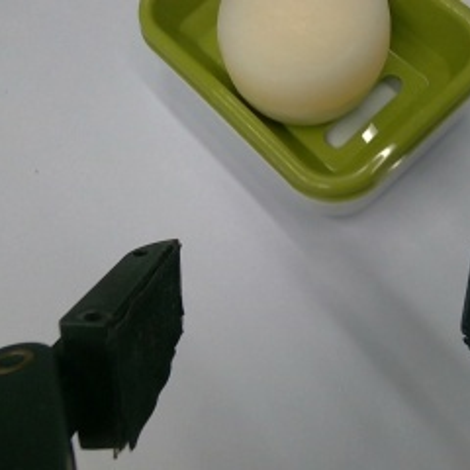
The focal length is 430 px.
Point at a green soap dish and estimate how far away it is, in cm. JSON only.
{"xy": [435, 69], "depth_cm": 17.5}
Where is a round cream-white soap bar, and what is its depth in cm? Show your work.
Location: (304, 47)
Opposite edges: (226, 62), (382, 62)
Span in pixels = 382 - 226 = 156 px
True span ≈ 5.8 cm
Distance = focal length · true span / span in pixels = 430 · 5.8 / 156 = 16.0 cm
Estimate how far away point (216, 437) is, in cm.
17.0
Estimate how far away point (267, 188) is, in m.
0.19
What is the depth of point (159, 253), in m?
0.09
